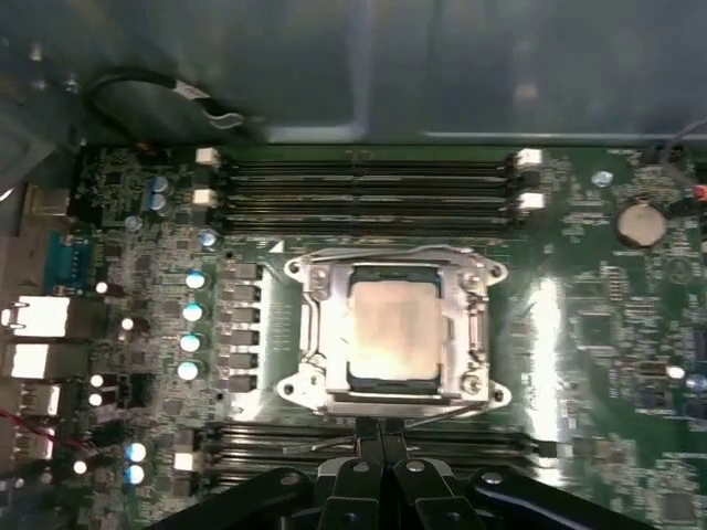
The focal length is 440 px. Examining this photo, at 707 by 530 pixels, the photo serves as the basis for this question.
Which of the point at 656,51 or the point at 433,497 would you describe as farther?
the point at 656,51

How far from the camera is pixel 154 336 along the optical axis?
206 millimetres

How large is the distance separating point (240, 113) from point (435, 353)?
0.14m

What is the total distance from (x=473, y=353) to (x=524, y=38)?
0.12 m

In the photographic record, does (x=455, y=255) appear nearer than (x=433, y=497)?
No

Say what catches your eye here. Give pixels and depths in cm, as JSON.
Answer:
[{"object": "thin locking lever", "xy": [319, 446], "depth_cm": 19.2}, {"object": "cpu cover", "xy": [478, 331], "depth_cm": 19.4}]

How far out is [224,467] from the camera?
0.19 metres

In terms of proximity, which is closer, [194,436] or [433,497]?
[433,497]

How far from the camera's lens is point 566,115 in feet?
0.62

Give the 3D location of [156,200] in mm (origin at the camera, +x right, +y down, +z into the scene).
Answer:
(-93, -33, 208)

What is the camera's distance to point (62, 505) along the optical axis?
7.61 inches

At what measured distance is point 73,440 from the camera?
0.19 m

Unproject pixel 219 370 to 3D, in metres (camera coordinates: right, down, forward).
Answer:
(-0.061, 0.046, 0.202)

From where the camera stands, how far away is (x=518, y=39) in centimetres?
14.3

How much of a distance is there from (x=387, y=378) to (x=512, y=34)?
138mm

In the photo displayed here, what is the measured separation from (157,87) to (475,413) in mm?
191

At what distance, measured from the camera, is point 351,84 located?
0.17 meters

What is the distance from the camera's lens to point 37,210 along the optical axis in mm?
192
